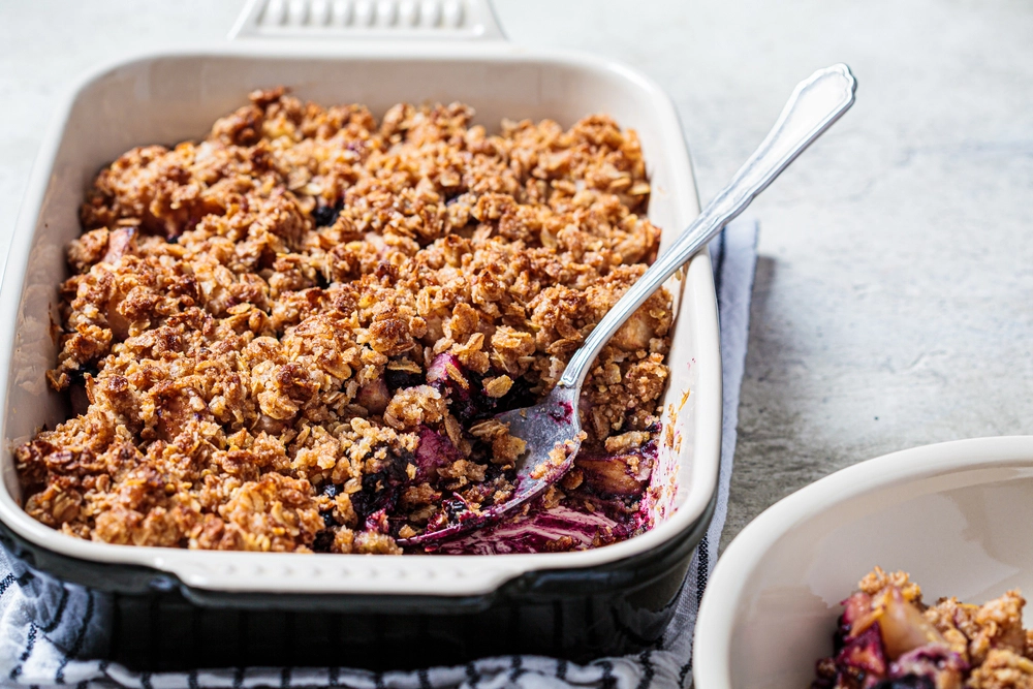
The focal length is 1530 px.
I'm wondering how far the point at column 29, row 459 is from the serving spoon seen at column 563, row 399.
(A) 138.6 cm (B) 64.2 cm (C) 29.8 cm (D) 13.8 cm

D

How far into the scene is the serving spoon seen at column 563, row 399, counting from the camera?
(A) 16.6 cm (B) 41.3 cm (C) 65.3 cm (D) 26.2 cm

B

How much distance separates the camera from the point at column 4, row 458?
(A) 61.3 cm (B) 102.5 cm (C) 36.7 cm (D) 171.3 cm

C

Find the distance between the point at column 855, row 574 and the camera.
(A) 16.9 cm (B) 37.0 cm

B

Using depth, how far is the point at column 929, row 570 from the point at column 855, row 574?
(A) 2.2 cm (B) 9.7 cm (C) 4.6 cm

A

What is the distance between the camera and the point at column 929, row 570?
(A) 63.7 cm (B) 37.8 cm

B

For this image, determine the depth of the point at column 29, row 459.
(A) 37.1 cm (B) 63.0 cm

A

